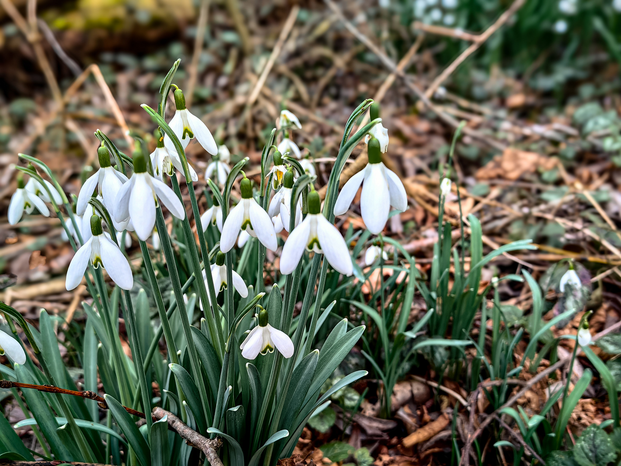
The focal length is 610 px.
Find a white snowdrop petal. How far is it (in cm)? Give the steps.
Location: (334, 246)
Endpoints: (317, 215), (348, 275)
Size in pixels = √((348 − 317)² + (275 − 215)²) = 68 px
True size ≈ 2.2 cm
Distance from the camera = focal length × true size / size in pixels = 610 × 2.2 / 68 = 19.7 cm
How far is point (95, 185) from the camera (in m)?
0.222
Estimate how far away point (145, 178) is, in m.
0.198
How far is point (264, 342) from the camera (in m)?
0.230
